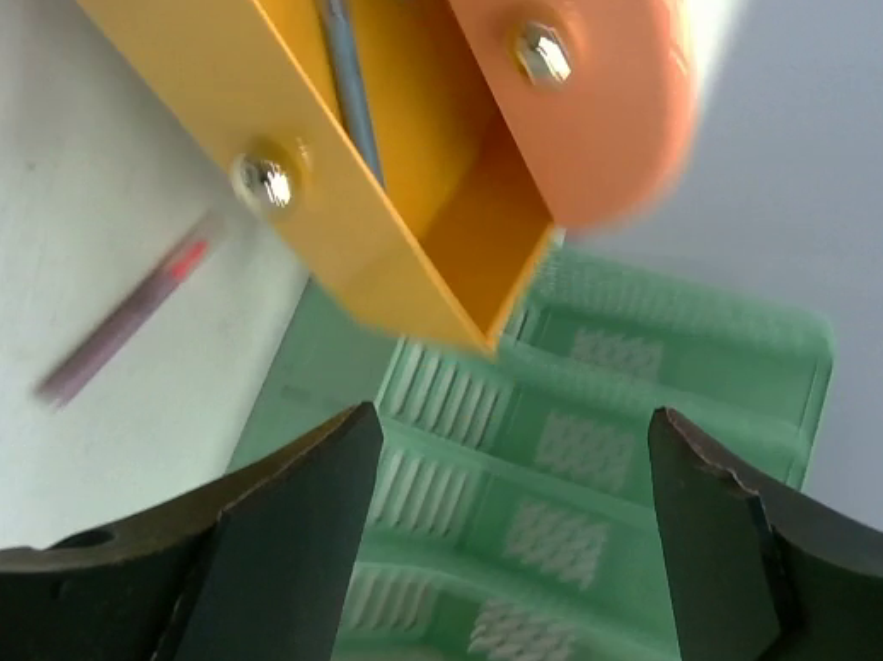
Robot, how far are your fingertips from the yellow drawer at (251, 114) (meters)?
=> 0.144 m
